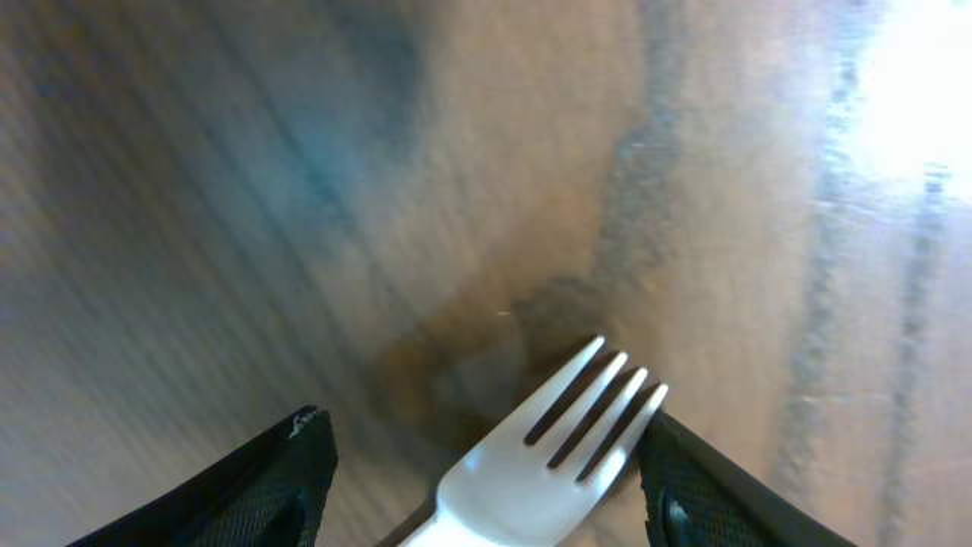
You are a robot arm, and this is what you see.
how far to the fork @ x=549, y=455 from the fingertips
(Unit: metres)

0.013 m

